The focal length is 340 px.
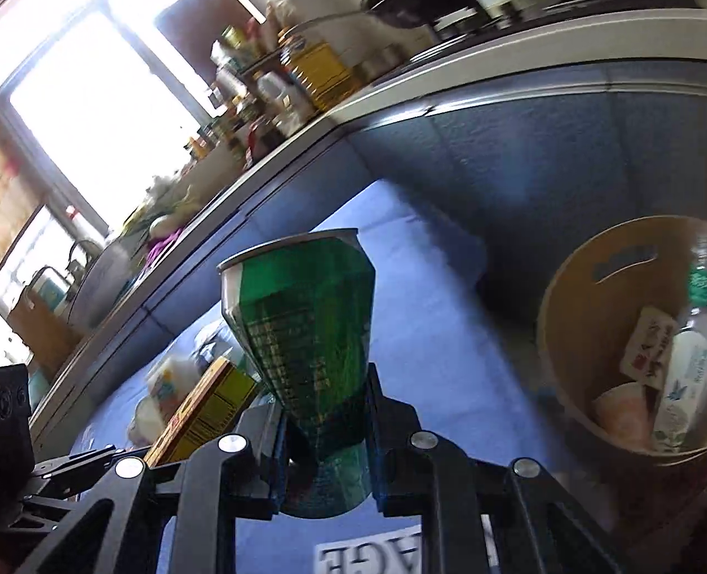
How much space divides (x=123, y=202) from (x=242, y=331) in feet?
5.161

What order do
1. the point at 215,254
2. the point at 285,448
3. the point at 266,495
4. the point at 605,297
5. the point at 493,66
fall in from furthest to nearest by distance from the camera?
the point at 215,254 → the point at 493,66 → the point at 605,297 → the point at 285,448 → the point at 266,495

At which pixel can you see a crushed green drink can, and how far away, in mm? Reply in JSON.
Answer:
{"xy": [303, 327], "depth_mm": 84}

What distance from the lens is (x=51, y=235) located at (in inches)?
43.92

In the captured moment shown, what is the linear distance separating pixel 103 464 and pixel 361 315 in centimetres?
22.4

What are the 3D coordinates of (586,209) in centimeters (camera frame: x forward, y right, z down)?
(43.8, 37.3, -12.4)

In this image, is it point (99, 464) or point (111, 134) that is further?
point (111, 134)

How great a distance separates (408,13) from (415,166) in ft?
1.247

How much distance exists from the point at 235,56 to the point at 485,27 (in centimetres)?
98.2

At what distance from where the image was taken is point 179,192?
3.998ft

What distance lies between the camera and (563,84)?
313mm

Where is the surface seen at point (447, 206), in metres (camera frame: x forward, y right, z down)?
(0.804, 0.236, -0.200)

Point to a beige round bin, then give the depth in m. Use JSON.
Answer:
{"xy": [575, 338], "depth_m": 0.250}

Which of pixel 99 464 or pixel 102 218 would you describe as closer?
pixel 99 464

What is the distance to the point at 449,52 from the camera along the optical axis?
47.7cm

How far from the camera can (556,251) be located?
579 mm

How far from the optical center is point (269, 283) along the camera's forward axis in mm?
82

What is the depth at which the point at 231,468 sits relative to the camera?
7.1 cm

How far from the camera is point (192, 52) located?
3.745ft
